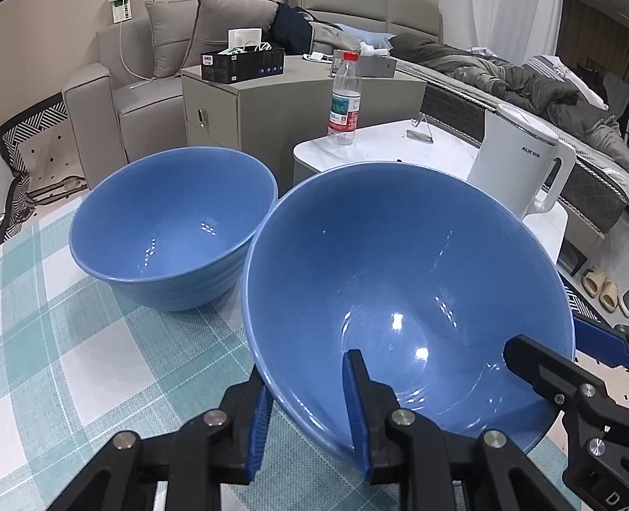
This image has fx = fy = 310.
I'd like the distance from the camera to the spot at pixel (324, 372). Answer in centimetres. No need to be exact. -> 15 centimetres.
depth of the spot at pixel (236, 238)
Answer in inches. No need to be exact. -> 10 inches.
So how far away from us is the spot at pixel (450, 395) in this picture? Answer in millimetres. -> 157 millimetres.
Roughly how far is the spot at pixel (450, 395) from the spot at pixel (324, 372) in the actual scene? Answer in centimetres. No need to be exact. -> 8 centimetres.
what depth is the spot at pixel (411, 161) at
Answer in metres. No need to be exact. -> 0.68 metres.
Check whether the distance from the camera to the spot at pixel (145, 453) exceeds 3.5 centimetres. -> Yes.
